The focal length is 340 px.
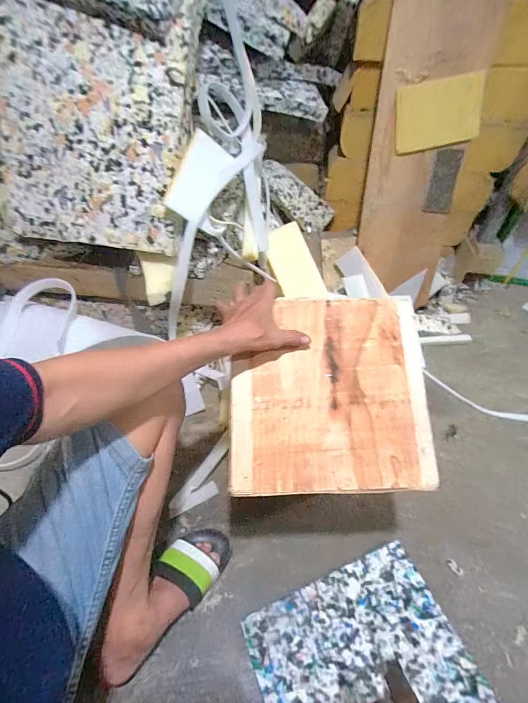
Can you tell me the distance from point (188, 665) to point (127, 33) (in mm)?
1159

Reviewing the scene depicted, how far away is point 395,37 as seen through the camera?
0.819 metres

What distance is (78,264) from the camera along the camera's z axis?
2.880ft

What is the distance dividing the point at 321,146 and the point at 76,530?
1199 millimetres

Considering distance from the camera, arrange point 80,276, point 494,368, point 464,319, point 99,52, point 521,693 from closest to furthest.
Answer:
1. point 521,693
2. point 99,52
3. point 80,276
4. point 494,368
5. point 464,319

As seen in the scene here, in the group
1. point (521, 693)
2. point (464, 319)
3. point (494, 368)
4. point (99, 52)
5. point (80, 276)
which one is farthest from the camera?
point (464, 319)

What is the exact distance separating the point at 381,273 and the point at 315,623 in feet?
3.130

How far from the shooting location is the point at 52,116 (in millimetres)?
741

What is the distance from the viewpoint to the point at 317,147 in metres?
1.106

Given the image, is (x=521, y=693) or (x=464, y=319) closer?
(x=521, y=693)

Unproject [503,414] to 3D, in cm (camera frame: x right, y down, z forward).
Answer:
(62.8, 16.7, 89.1)

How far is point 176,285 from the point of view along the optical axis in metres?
0.873

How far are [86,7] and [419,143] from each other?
0.815m

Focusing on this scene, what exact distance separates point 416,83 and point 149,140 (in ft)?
2.155

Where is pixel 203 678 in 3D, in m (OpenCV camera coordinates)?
(-0.098, 0.529, 0.549)

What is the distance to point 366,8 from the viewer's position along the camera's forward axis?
89.1cm

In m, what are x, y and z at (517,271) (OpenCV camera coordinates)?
(0.907, -0.287, 1.217)

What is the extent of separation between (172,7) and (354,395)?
78.7 cm

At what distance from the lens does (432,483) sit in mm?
485

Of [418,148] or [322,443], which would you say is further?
[418,148]

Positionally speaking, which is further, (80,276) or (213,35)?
(80,276)

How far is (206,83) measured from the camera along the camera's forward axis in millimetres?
805

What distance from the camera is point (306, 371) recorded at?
1.732ft
